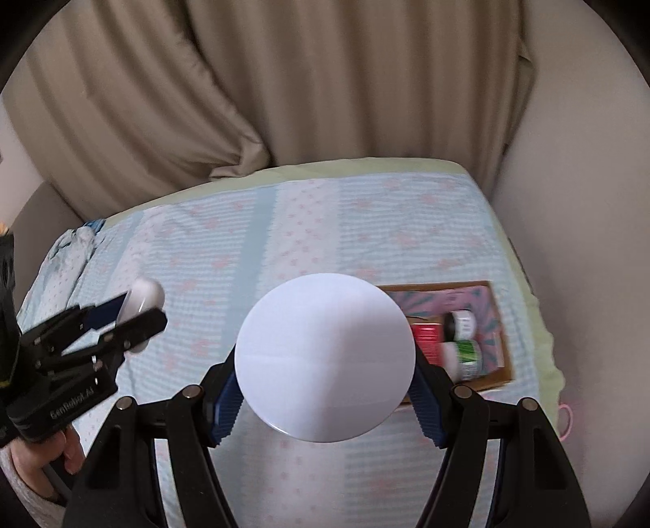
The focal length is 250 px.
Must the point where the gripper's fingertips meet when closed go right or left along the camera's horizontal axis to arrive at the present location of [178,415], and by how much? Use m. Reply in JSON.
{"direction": "left", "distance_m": 0.051}

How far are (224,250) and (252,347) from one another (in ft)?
1.831

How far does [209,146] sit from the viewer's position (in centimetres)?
70.9

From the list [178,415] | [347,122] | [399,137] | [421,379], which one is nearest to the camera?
[178,415]

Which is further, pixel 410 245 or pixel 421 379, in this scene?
pixel 410 245

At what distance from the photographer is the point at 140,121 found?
56.7cm

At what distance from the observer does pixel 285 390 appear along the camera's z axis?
84 mm

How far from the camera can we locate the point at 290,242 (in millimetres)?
573

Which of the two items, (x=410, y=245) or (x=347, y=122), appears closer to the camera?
(x=410, y=245)

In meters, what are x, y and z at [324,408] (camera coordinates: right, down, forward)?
(0.000, 0.047, 0.080)

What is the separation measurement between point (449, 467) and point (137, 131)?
1107 millimetres

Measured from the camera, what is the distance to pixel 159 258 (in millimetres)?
623

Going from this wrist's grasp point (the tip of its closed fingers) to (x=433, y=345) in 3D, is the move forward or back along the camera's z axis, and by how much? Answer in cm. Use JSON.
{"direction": "forward", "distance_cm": 23.3}

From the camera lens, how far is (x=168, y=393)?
407mm

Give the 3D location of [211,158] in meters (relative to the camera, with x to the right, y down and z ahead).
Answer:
(-0.413, -0.430, 0.757)

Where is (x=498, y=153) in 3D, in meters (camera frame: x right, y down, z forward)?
(0.573, -0.410, 0.598)

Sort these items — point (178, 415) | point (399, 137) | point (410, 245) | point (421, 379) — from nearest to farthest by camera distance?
point (178, 415)
point (421, 379)
point (410, 245)
point (399, 137)

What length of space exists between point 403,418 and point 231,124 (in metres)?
0.858

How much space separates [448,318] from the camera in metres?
0.374

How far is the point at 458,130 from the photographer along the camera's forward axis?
0.644 meters

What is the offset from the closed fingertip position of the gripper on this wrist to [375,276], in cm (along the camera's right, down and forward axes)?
(9.9, -3.8, 36.0)

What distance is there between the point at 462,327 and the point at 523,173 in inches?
23.55

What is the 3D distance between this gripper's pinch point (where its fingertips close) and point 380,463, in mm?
320

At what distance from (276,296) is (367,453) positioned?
354 mm

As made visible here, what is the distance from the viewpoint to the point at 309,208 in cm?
62.1

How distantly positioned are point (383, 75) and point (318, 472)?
0.962m

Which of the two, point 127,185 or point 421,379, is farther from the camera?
point 127,185
